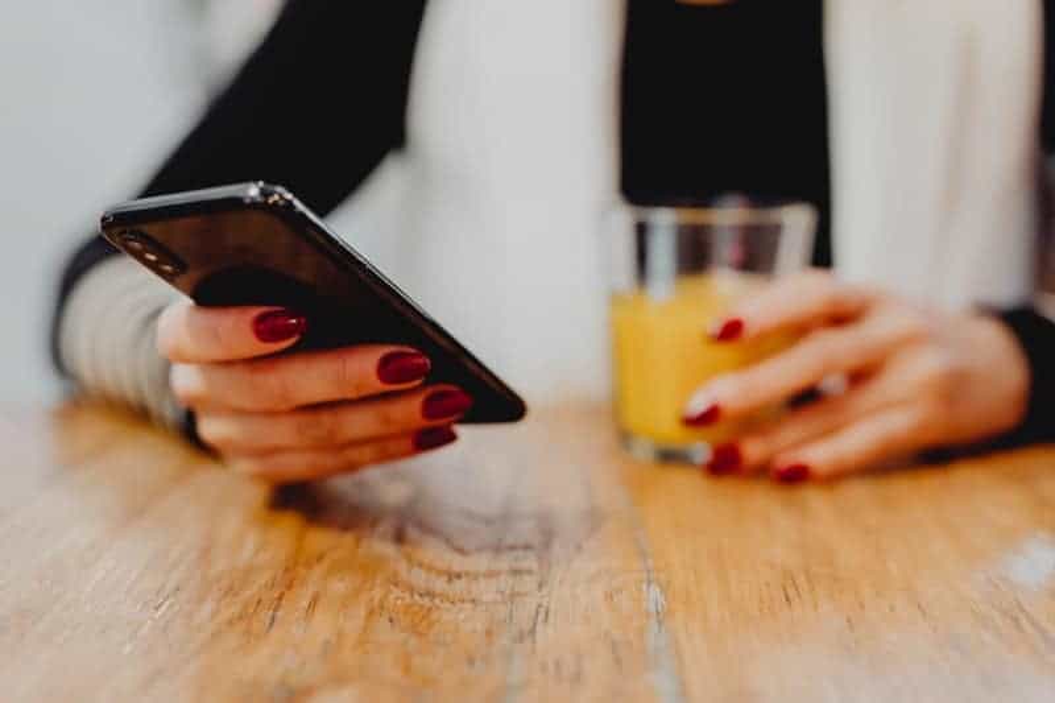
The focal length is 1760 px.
I'd like to know the distance between the drinking glass at (x=687, y=305) and the smartphone at (x=294, y=277).
=> roughly 7.5 inches
I'd like to know the distance between the camera lens at (x=150, y=253) and the point at (x=371, y=32).
=> roughly 12.1 inches
I'd like to know the distance between the point at (x=710, y=19) and the point at (x=239, y=417).
=> roughly 14.0 inches
From where the camera stands, is the smartphone at (x=294, y=277) or the drinking glass at (x=687, y=305) closer?
=> Pretty sure it's the smartphone.
